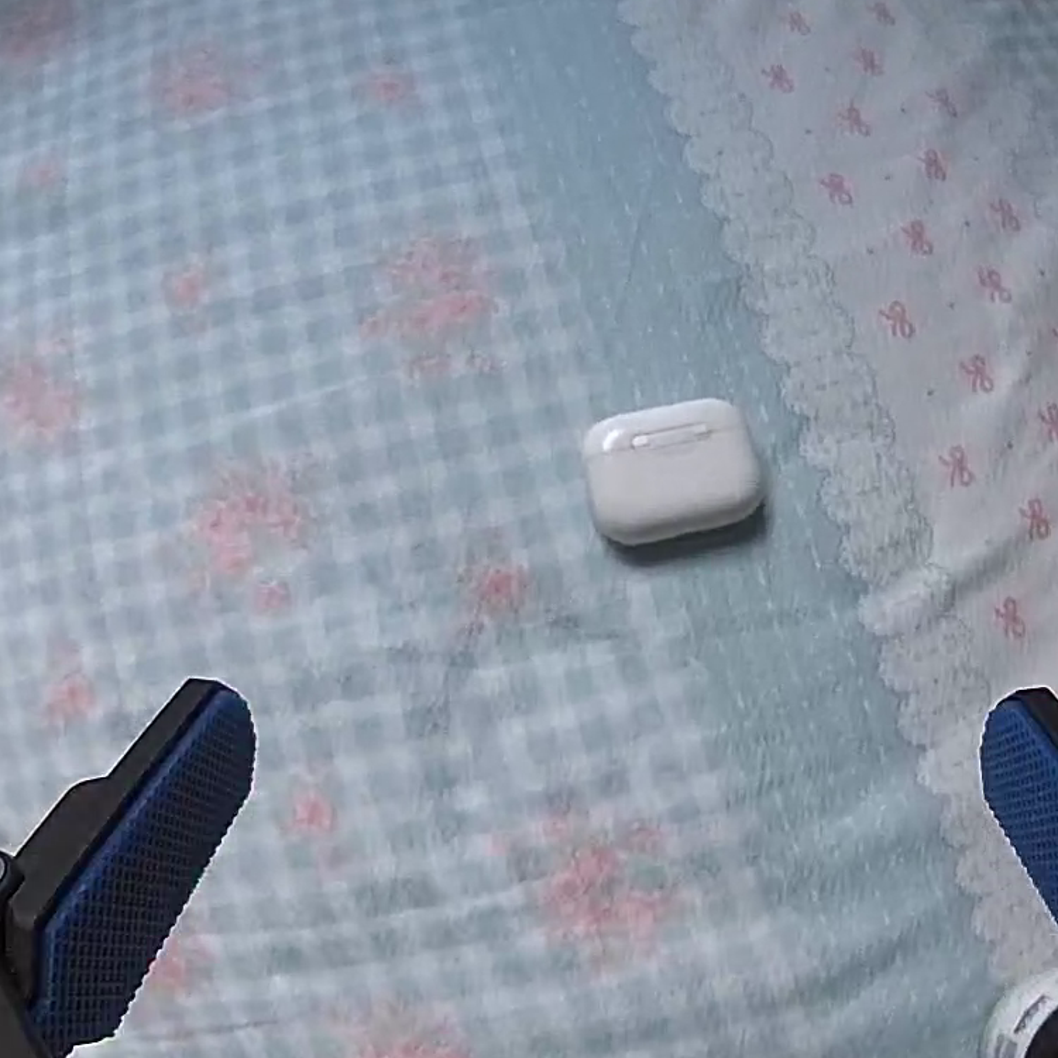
In reality, the white earbud case is six centimetres wide.
Measured from the camera, the bed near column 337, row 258 is thirty-two centimetres away.
The bed and the white earbud case near column 670, row 469 are fifteen centimetres apart.
